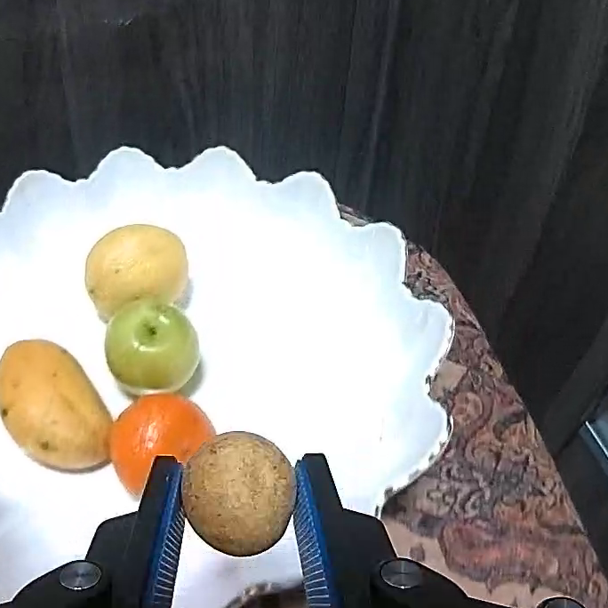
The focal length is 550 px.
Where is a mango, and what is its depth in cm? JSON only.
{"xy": [50, 418], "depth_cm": 23.6}
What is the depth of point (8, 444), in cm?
25.4
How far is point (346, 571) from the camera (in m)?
0.08
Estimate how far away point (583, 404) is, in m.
0.36
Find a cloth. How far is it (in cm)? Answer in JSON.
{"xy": [479, 516], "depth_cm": 23.7}
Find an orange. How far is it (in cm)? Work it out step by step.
Pixel: (161, 431)
Endpoints: (113, 465), (195, 405)
Size in pixels = sqrt((195 - 113)^2 + (465 - 405)^2) = 102 px
True size: about 4.4 cm
Distance from the camera = focal length * true size / size in pixels = 550 * 4.4 / 102 = 23.7 cm
